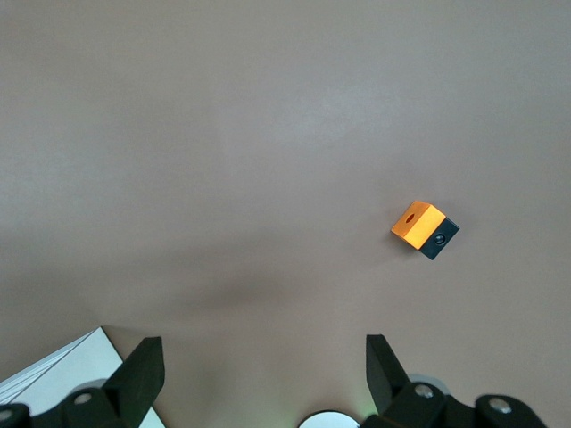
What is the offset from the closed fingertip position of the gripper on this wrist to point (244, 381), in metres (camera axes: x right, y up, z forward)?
(-0.075, -0.271, 0.521)

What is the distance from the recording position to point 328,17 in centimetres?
58.9

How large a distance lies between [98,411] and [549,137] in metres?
0.766

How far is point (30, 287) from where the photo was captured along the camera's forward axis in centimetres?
65.4

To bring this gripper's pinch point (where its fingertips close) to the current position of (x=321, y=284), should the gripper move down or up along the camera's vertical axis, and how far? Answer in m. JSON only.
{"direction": "down", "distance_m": 0.073}

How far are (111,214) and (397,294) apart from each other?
55.8cm

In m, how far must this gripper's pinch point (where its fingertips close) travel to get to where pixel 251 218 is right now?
0.481

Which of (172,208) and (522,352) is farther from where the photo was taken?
(522,352)

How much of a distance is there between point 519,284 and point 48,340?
3.022 ft

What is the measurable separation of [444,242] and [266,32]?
1.534ft

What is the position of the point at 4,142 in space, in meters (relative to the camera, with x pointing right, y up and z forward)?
(-0.511, 0.132, 0.617)

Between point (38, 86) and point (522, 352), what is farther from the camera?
point (522, 352)

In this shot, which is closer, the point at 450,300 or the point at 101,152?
the point at 101,152

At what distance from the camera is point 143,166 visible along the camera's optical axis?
2.050 feet

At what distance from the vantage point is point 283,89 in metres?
0.607

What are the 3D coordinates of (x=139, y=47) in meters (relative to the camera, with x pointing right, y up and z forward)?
(-0.258, 0.292, 0.596)

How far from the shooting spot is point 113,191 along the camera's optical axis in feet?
2.068

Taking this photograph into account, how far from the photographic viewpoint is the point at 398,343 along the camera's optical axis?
0.676 m

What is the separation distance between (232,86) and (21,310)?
58.7 cm

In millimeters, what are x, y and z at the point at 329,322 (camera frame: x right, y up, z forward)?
(81, -207, 669)

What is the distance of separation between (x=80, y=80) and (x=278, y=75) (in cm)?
35.0

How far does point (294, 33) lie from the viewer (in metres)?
0.593

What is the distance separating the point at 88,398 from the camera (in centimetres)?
10.4

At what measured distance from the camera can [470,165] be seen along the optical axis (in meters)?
0.625

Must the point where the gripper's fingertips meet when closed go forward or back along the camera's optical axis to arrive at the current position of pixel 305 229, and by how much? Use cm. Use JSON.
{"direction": "forward", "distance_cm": 47.8}
